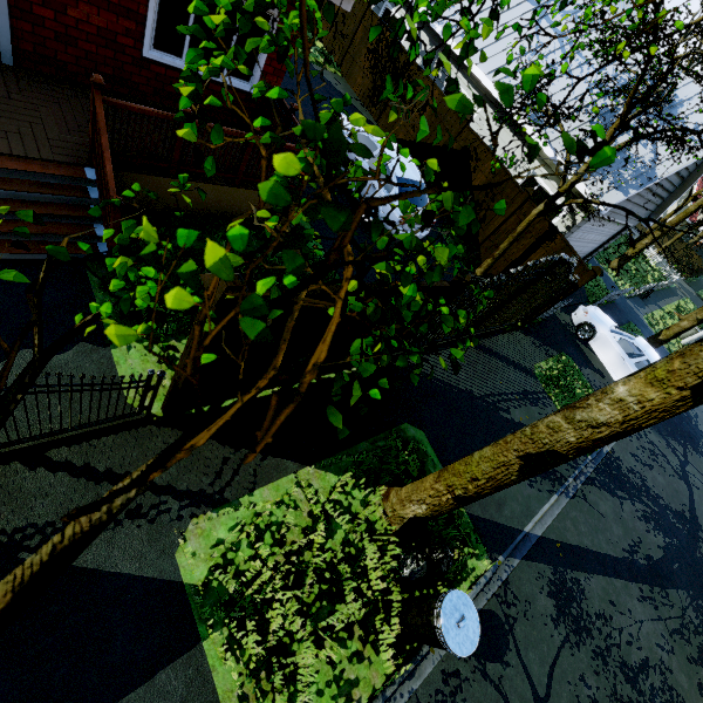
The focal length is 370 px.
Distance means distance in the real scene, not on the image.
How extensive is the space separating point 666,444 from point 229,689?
618 inches

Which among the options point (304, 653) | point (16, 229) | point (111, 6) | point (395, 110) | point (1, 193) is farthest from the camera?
point (111, 6)

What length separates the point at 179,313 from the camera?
553 centimetres

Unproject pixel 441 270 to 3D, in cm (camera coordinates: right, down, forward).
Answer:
(19, -18, 81)

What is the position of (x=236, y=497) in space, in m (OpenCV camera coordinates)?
(-1.47, 1.85, 4.74)

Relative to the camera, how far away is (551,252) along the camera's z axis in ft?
35.8

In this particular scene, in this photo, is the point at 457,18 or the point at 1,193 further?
the point at 457,18

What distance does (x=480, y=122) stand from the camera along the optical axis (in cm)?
1362

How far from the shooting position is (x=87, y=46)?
18.6ft

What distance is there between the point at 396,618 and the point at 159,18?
31.1ft

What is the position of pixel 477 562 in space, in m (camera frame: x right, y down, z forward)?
(2.13, 3.58, 6.33)

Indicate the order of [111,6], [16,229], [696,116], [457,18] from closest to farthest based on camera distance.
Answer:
[16,229]
[111,6]
[696,116]
[457,18]

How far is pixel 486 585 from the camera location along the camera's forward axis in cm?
621

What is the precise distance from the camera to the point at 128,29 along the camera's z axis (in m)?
5.74

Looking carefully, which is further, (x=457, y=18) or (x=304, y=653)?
(x=457, y=18)

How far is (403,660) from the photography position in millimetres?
4888

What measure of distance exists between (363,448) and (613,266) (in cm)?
2360

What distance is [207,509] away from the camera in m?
4.50

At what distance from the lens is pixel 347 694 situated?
171 inches

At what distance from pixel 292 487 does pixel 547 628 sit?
5147 millimetres

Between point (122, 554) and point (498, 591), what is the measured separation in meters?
5.73

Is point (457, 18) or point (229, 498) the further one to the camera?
point (457, 18)

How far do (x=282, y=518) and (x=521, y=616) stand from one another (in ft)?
14.8
